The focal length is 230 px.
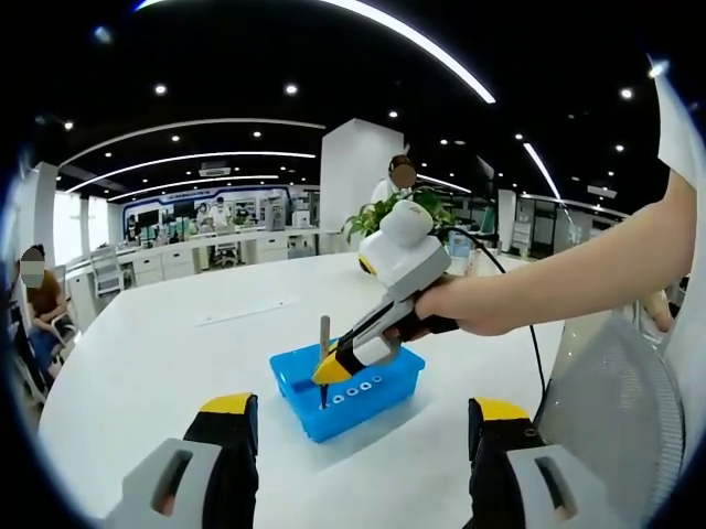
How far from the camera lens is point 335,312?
1.807ft

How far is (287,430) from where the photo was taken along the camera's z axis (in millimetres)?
220

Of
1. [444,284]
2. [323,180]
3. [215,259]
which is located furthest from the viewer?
[215,259]

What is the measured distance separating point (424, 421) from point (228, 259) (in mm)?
4967

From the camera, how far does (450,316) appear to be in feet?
0.62

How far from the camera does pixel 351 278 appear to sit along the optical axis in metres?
0.83

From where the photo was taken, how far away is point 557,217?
373.8 cm

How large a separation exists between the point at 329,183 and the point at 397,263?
12.282 feet

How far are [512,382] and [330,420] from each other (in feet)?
0.92

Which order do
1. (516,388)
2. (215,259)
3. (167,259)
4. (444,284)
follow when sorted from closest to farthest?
(444,284) < (516,388) < (167,259) < (215,259)

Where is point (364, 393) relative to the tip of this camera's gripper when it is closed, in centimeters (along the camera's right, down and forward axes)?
(-0.5, 5.3, 10.7)

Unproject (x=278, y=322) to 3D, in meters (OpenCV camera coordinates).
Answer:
(-0.194, 0.080, 0.486)

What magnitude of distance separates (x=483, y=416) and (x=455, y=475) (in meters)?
0.16

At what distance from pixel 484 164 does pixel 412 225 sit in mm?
2141

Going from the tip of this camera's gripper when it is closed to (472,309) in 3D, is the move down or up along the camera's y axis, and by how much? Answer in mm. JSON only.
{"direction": "up", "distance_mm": 40}

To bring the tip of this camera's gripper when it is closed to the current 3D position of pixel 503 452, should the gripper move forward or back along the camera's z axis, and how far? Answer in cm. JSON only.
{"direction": "back", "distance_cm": 6.1}

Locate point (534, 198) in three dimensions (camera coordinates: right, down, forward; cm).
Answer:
(395.1, -204.8, 412.2)

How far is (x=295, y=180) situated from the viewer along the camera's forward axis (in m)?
4.96

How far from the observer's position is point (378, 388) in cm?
23.6

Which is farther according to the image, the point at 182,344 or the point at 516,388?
the point at 182,344

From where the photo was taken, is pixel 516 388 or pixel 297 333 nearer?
pixel 516 388

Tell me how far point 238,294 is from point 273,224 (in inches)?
113.97

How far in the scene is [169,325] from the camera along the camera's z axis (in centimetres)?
40.8

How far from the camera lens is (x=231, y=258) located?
422.0 cm

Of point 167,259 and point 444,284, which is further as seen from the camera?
point 167,259

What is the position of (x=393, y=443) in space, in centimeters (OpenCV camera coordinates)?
(3.0, 17.2, 21.1)

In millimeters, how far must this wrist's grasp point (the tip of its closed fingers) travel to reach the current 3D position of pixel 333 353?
112
